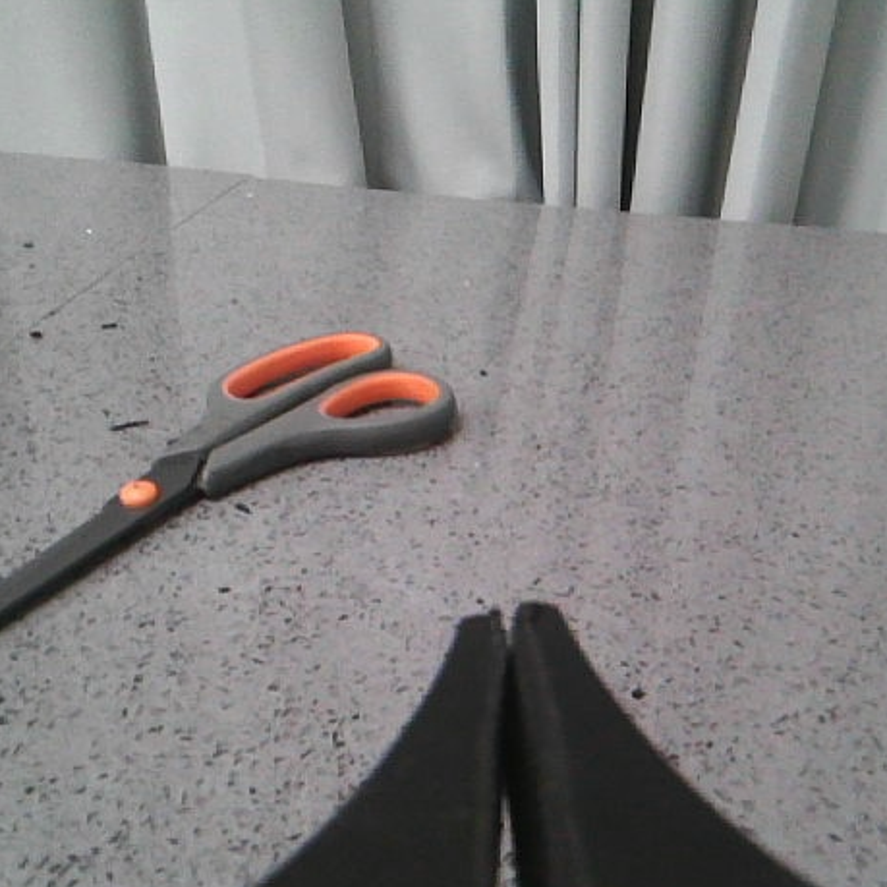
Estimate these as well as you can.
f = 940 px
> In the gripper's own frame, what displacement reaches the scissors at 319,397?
0.063 meters left; 0.033 meters down; 0.206 meters forward.
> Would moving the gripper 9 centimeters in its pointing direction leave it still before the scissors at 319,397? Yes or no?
Yes.
